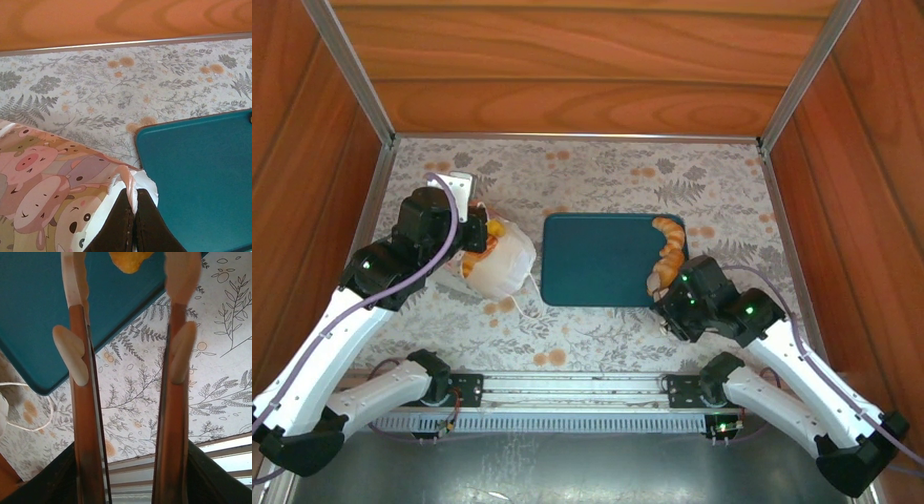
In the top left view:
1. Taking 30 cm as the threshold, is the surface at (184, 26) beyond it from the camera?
yes
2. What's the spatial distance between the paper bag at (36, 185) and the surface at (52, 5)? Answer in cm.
about 46.8 cm
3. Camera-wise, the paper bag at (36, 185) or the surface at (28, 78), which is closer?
the paper bag at (36, 185)
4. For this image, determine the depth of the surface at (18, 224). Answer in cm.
about 20.5 cm
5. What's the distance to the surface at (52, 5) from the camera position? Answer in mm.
about 518 mm
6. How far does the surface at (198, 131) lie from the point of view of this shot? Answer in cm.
about 48.4 cm
